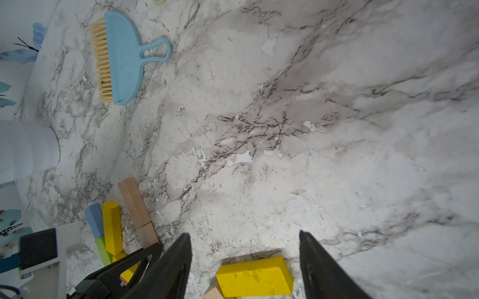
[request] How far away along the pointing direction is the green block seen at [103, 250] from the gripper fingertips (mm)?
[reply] 145 millimeters.
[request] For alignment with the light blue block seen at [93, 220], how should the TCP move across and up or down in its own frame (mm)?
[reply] Left: 291 millimeters, down: 177 millimeters.
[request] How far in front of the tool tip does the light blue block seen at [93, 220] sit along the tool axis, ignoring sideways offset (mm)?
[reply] 170 millimeters.
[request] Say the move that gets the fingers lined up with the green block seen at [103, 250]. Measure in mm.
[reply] Left: 270 millimeters, down: 225 millimeters.
